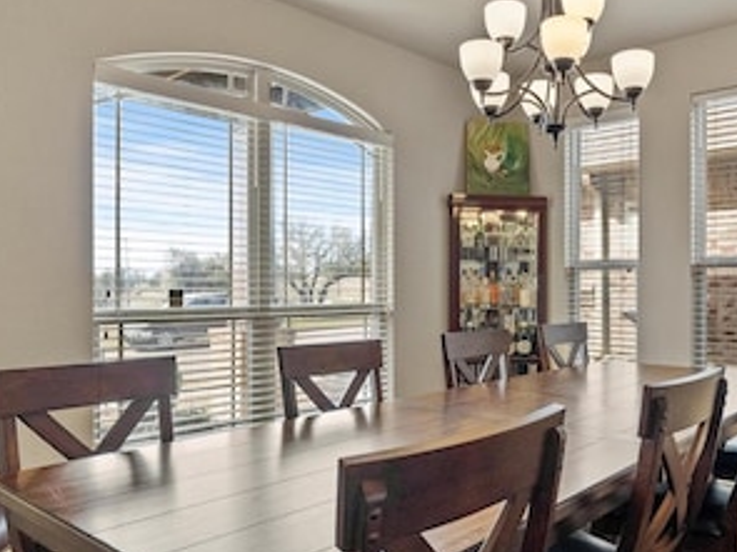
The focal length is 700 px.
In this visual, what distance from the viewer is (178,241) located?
3.79 metres

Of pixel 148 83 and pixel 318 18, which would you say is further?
pixel 318 18

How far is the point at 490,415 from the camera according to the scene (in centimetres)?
236

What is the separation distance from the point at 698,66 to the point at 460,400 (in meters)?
2.96

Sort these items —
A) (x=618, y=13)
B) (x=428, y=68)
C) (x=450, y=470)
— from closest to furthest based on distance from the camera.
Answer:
(x=450, y=470) < (x=618, y=13) < (x=428, y=68)

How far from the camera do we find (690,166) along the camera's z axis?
421 centimetres

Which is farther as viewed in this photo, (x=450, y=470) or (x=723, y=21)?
(x=723, y=21)

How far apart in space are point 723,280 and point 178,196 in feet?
10.6

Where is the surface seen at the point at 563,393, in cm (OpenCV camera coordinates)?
(81, 48, 277)

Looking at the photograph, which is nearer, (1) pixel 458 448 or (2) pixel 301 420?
(1) pixel 458 448

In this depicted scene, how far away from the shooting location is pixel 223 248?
156 inches

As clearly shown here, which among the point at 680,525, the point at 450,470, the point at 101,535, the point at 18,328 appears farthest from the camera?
the point at 18,328

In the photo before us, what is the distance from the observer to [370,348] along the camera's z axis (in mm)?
2875

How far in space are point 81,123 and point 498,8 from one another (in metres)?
2.01

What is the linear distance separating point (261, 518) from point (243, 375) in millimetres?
2547

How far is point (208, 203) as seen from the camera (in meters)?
3.90

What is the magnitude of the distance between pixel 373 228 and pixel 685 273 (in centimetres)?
205

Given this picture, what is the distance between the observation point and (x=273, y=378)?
4.10 metres

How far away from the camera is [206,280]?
3.88 meters

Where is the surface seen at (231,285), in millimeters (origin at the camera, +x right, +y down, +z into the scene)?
(-708, 57, 3969)

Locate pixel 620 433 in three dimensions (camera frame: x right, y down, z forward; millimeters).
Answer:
(786, 489, 2057)

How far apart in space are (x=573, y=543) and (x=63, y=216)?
2.65m

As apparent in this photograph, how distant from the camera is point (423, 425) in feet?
7.37
